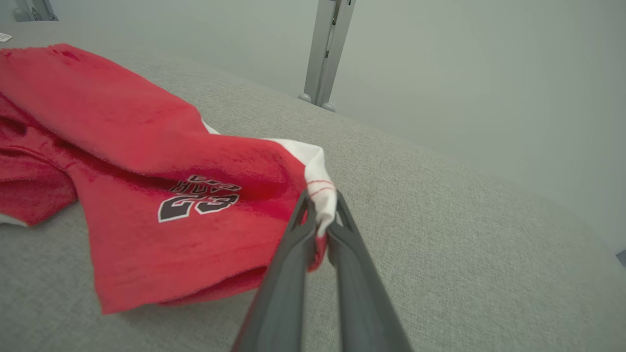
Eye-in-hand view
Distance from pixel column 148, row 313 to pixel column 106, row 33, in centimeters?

49.7 cm

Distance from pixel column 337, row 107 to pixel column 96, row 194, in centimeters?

58.5 cm

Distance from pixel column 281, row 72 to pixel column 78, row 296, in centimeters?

62.8 cm

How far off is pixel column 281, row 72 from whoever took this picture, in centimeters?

65.3 cm

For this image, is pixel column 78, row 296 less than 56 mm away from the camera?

no

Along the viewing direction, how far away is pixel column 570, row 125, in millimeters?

491 mm

